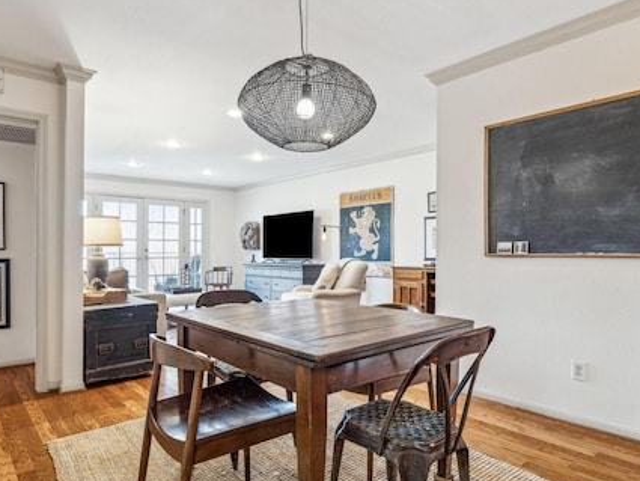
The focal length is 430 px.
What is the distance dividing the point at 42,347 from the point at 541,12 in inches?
157

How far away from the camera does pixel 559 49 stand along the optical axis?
2897 mm

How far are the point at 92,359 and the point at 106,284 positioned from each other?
1.00m

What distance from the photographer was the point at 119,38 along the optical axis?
2.80 metres

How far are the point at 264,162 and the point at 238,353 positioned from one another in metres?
5.21

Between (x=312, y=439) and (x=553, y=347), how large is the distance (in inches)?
85.0

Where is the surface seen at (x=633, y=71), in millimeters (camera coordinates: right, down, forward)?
(1750, -938, 2625)

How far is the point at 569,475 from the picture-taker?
210 centimetres

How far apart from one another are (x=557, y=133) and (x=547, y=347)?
1.36 metres

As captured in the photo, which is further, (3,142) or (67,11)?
(3,142)

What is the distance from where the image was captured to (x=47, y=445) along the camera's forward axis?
7.34 feet

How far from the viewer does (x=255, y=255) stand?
342 inches

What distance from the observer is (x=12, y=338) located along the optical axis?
3.86 m

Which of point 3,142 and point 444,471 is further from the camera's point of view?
point 3,142

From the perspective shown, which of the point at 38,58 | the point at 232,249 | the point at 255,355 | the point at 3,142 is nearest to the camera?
the point at 255,355

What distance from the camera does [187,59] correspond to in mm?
3142

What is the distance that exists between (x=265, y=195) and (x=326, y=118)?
641 cm

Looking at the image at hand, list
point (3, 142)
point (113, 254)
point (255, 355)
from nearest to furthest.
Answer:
1. point (255, 355)
2. point (3, 142)
3. point (113, 254)

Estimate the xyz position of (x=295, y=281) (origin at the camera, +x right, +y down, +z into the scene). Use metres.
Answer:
(-0.40, 0.67, 6.94)

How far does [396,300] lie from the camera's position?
5.46 meters

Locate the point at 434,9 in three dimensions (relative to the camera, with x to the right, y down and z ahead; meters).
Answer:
(0.64, -1.29, 2.59)

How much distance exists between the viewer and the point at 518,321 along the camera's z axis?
118 inches

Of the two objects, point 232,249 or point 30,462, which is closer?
point 30,462
